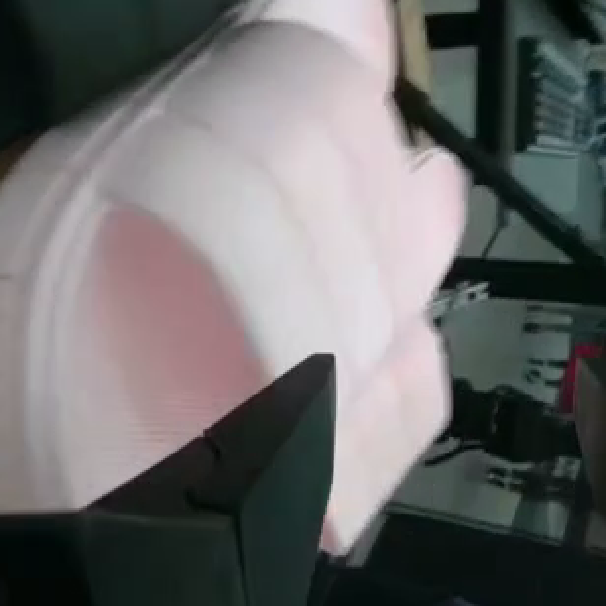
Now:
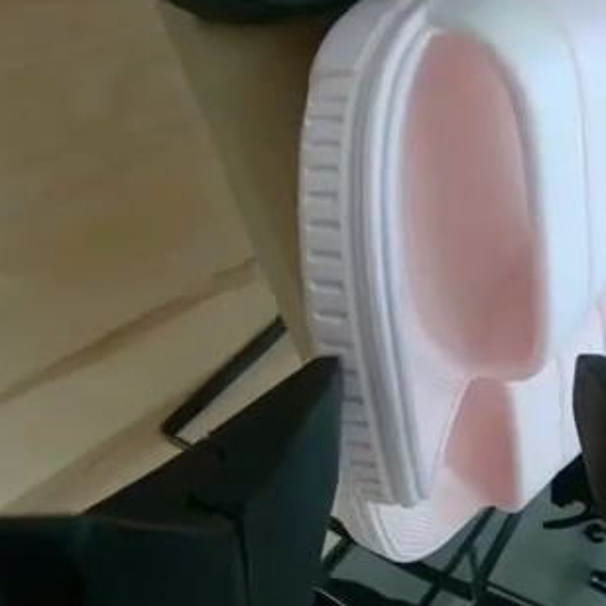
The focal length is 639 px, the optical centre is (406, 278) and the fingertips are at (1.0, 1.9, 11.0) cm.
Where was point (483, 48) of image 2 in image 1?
[163, 226]
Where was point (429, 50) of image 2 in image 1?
[103, 228]
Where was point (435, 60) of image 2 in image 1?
[113, 235]
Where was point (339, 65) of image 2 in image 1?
out of view
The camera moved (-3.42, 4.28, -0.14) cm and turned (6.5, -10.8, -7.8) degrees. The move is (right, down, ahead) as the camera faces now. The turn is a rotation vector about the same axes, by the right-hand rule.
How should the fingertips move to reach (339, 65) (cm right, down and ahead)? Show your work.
Match in image 1: out of view, so can't triangulate
Estimated depth ≈ 10.4 cm
Right of the camera = (x - centre x) · depth / focal length = (339 - 406) · 10.4 / 639 = -1.1 cm
Down from the camera = (y - centre y) · depth / focal length = (65 - 278) · 10.4 / 639 = -3.5 cm
Offset = (right, down, depth) - fingertips = (-1.1, -3.5, 10.4) - (1.0, 1.9, 11.0) = (-2.1, -5.4, -0.6) cm
If I closed now, would that point be between the fingertips? no
